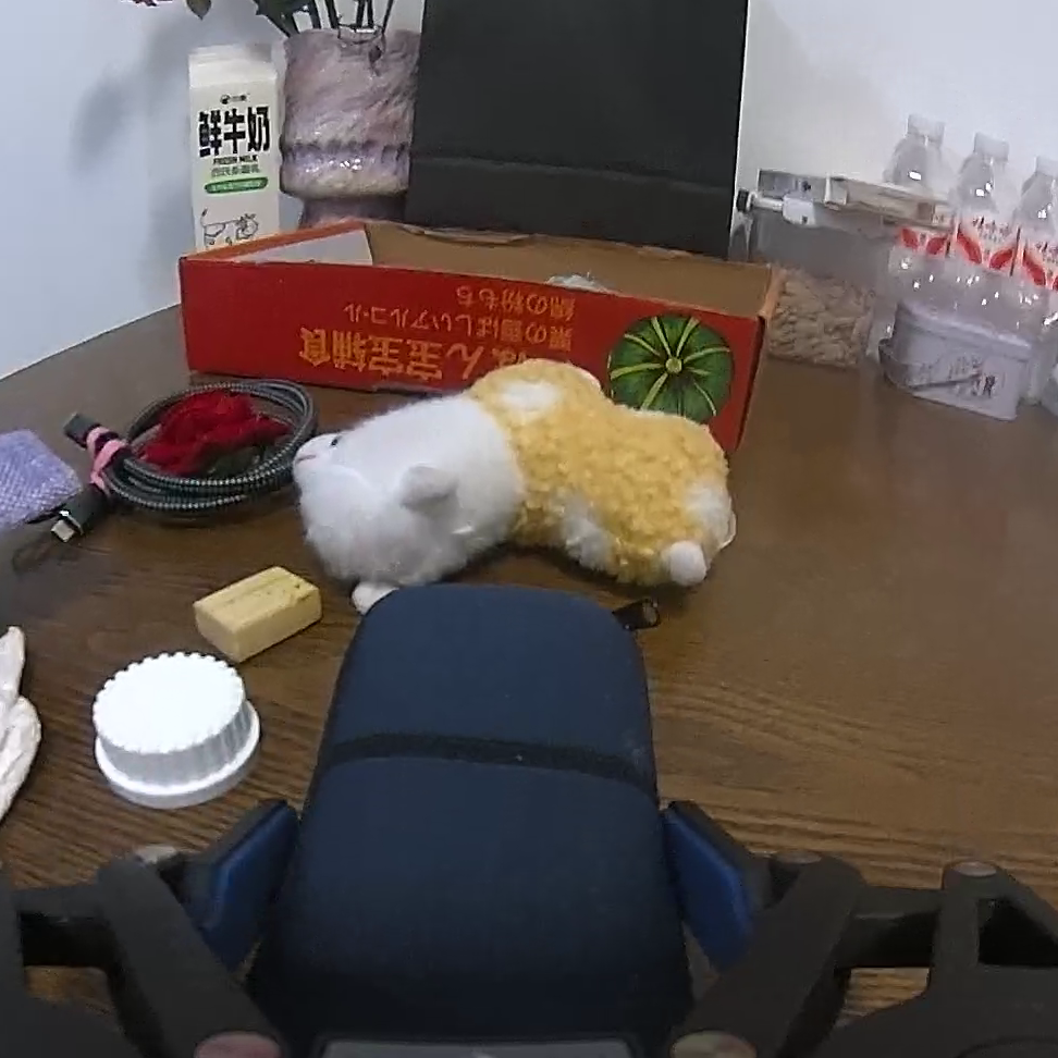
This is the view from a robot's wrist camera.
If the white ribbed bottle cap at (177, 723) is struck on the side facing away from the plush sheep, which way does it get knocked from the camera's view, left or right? right
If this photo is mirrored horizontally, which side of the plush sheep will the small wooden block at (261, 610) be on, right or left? right
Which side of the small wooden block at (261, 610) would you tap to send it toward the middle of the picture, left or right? left
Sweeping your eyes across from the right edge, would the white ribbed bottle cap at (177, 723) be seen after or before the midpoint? after
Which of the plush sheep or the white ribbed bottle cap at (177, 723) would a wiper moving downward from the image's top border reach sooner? the plush sheep
